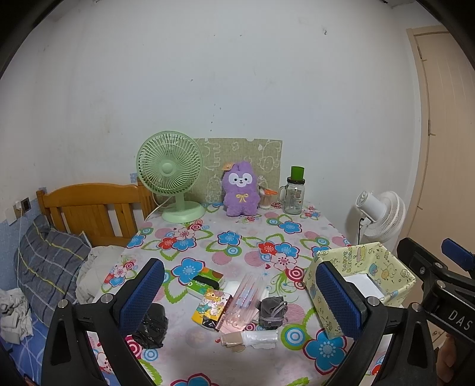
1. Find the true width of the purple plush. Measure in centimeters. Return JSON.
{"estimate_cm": 12.5}
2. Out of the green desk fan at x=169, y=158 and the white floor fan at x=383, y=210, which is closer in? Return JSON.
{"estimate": "green desk fan"}
